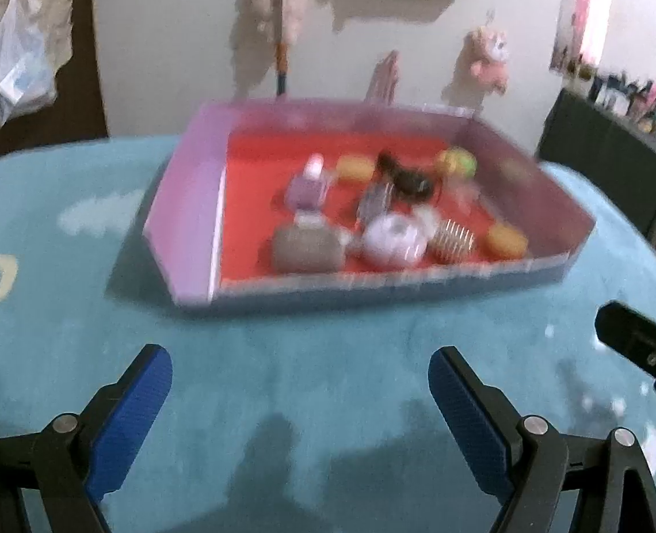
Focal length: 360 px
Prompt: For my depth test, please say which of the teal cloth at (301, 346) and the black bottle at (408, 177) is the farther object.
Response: the black bottle

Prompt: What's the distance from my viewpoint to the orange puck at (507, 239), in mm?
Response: ~274 millimeters

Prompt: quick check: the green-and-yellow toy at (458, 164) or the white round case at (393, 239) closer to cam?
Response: the white round case

